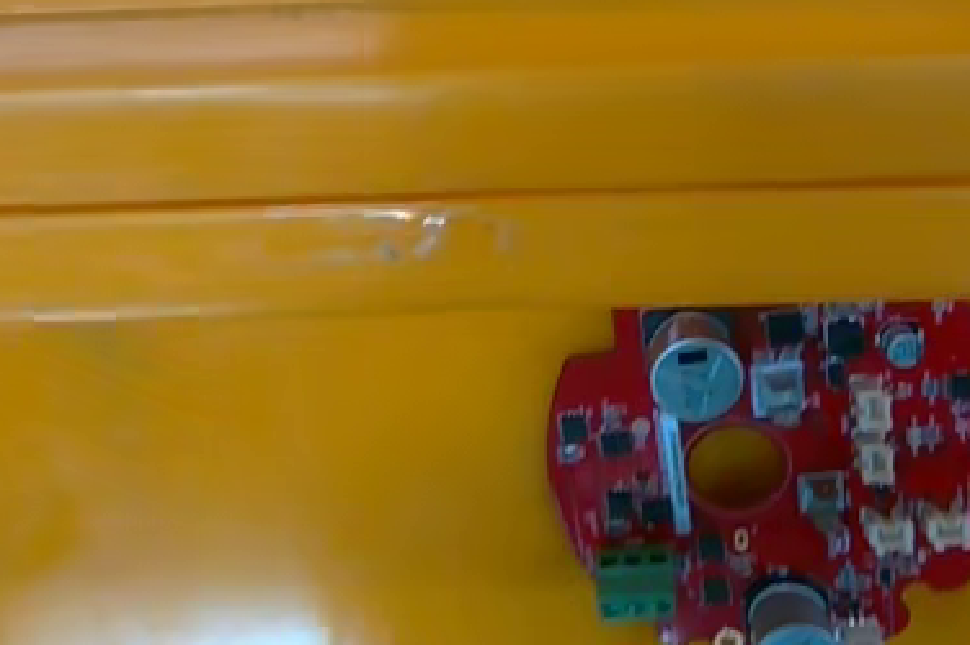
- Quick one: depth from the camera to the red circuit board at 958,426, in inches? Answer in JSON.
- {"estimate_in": 7.5}
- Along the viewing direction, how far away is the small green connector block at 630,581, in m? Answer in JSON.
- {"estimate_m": 0.204}
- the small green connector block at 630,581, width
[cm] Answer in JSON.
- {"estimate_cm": 1.6}
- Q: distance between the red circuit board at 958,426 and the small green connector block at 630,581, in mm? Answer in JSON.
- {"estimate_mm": 69}
